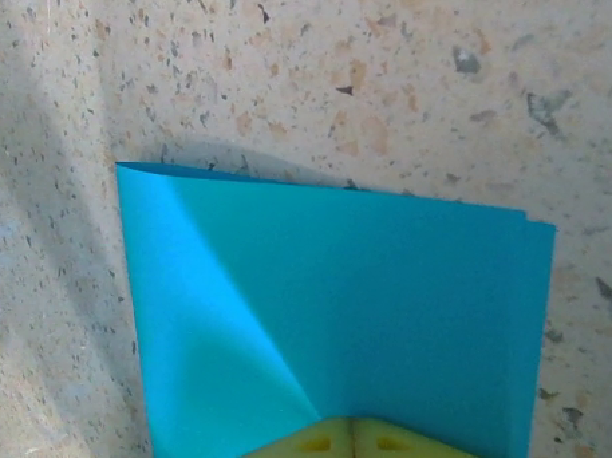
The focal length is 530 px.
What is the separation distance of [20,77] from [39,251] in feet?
0.19

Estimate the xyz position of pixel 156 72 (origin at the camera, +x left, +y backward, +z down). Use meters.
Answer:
(0.031, -0.114, -0.033)

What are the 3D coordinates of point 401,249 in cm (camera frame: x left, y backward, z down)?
(-1.4, -7.7, 0.3)

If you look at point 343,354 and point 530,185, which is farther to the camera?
point 343,354

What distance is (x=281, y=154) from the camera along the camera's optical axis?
92mm

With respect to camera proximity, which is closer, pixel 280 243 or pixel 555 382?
pixel 555 382

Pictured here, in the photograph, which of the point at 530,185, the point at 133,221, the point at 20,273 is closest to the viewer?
the point at 530,185

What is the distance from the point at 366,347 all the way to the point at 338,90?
4.1cm

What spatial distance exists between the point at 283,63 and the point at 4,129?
0.460 ft

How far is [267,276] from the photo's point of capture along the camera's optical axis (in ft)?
0.33

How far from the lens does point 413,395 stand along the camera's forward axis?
0.267 feet

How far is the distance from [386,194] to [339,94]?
0.057ft

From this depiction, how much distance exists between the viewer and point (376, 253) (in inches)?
3.17

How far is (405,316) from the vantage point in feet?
0.26

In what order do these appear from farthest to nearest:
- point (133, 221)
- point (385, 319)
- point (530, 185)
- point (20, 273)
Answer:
point (20, 273)
point (133, 221)
point (385, 319)
point (530, 185)

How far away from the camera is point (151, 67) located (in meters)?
0.12

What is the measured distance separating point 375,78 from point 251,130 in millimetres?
29

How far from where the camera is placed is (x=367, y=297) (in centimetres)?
8.4

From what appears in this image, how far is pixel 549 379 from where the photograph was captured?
0.06 metres

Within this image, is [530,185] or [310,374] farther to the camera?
[310,374]

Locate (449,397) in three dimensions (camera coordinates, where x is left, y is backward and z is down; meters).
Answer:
(-0.022, -0.077, 0.025)

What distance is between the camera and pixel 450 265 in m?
0.07
